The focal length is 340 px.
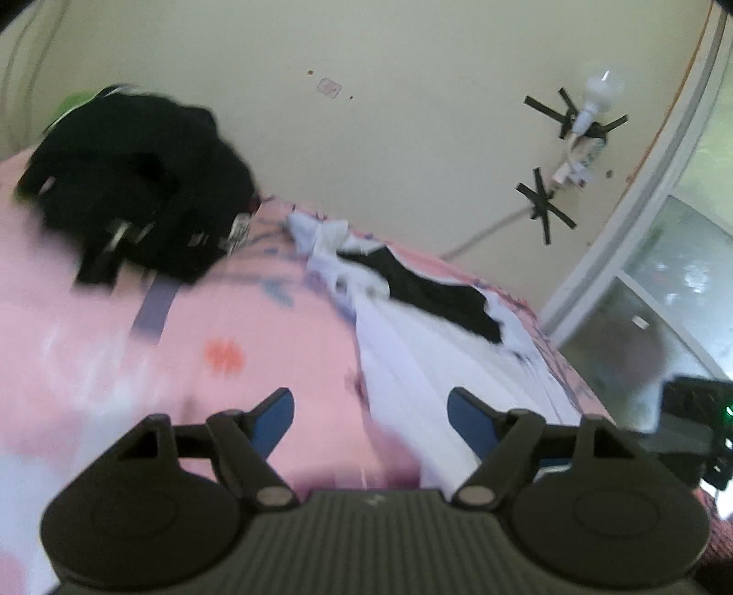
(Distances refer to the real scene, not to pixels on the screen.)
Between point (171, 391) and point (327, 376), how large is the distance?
128 mm

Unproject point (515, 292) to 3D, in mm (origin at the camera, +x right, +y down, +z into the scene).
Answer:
(373, -52, 842)

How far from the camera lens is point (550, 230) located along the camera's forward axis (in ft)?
2.44

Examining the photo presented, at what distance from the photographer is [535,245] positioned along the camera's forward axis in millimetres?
764

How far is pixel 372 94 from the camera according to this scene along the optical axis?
1.565 ft

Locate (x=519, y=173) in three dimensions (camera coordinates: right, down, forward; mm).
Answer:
(308, -295, 630)

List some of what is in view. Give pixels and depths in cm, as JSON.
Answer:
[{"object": "bed", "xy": [92, 348], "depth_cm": 16.1}, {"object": "white garment", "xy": [412, 366], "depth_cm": 33.4}]

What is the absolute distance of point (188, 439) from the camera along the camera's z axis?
0.08 meters

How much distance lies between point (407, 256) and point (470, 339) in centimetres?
24.8

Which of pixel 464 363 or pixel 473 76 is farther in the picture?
pixel 473 76

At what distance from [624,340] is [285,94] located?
911mm

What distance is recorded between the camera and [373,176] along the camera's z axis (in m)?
0.57

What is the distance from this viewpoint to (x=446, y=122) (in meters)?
0.54

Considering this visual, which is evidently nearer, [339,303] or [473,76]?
[339,303]

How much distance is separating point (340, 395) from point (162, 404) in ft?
0.46

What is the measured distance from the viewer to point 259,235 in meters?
0.42

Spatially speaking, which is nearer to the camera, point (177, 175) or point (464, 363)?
point (177, 175)

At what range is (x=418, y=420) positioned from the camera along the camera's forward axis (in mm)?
276
